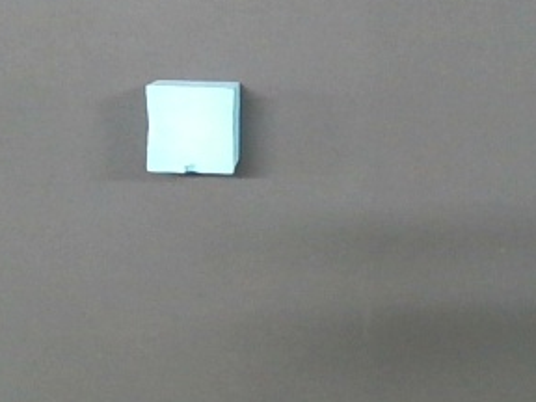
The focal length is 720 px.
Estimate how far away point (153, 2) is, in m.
0.530
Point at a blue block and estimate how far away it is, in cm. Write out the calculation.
Position in the image: (190, 114)
Endpoints: (149, 127), (239, 127)
Apparent size = 239 - 149 = 90 px
Actual size: about 6.4 cm
Distance = focal length * actual size / apparent size = 720 * 6.4 / 90 = 51.2 cm
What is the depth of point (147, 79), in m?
0.544
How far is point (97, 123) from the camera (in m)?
0.551
